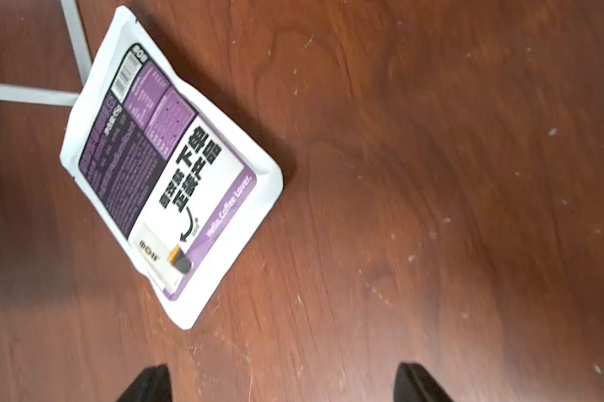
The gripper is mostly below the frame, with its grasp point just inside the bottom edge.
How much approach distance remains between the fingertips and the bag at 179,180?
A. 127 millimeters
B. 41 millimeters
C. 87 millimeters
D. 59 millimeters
C.

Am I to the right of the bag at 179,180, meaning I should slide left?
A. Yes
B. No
A.

